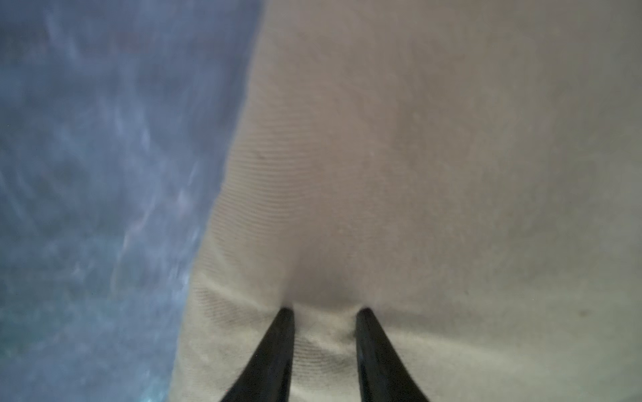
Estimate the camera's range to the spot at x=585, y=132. 74 millimeters
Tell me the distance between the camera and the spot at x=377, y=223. 88 millimeters
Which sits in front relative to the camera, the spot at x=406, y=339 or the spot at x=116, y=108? the spot at x=116, y=108
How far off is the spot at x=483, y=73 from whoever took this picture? 69 millimeters
